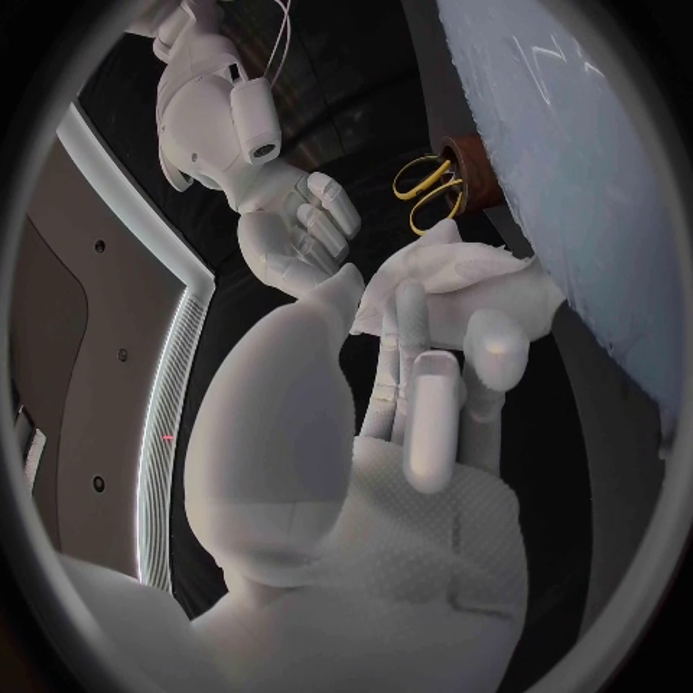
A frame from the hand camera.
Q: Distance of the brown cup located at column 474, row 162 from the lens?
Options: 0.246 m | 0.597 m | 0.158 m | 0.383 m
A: 0.158 m
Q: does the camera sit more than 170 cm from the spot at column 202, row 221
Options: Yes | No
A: No
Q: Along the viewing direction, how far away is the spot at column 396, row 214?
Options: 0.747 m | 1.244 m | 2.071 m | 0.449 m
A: 0.747 m
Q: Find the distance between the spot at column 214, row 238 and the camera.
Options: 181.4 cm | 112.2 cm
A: 112.2 cm
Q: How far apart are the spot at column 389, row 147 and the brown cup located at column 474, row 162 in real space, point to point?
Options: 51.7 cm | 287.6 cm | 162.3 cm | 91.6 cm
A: 91.6 cm
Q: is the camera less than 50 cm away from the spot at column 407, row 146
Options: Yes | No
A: No
